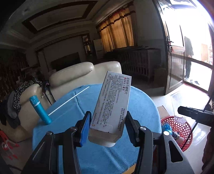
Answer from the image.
gripper aperture needed for the grey medicine box near column 113, row 105 (m)? A rough figure will do.
Answer:
0.04 metres
Which is closer to the camera if you compare the cream sofa near column 80, row 74 and the teal bottle near column 40, row 109?
Answer:
the teal bottle
Which has the lower depth value, the blue-clothed round table near column 141, row 106 or the grey medicine box near column 113, row 105?
Answer:
the grey medicine box
